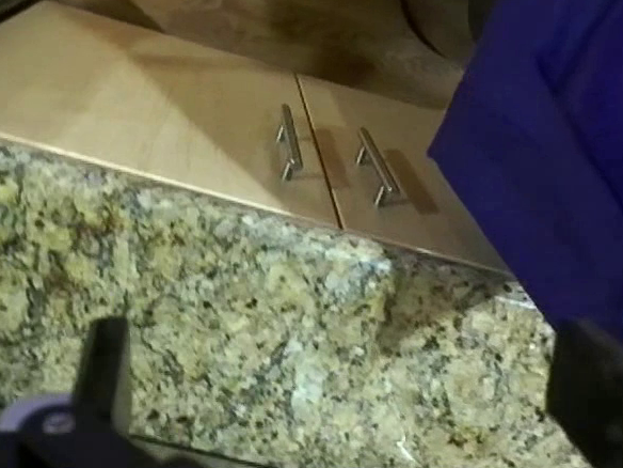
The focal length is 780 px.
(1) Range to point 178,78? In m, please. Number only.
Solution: 0.968
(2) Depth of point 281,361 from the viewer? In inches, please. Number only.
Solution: 22.8
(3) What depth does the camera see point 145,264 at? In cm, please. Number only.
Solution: 53.9
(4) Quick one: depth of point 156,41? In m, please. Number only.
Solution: 1.134
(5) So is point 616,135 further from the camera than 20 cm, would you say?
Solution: yes
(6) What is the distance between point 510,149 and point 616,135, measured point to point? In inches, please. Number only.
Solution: 4.7
